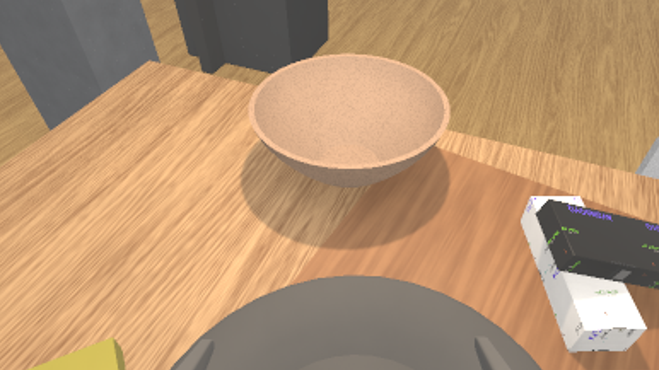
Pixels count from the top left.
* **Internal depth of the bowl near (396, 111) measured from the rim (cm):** 7.0
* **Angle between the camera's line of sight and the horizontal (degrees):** 43
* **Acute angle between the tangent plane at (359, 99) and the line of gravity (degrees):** 39
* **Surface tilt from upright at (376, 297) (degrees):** 74
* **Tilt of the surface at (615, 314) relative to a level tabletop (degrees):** 0
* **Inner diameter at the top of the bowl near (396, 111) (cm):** 16.7
